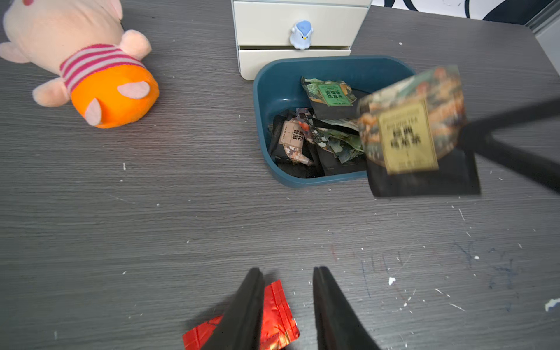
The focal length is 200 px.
**Say someone nudges the yellow-labelled tea bag at (x=409, y=133) straight away from the middle of the picture. Would it slide left or right?**
right

**For the yellow-labelled tea bag at (x=409, y=133) to come late in a sideways sweep across the picture, which side should the sweep start on, left or right?**
left

